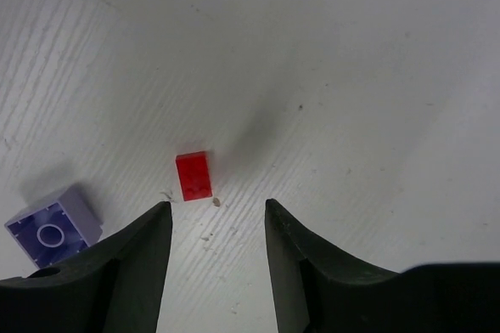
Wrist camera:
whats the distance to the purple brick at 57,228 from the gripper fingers 8.4 cm
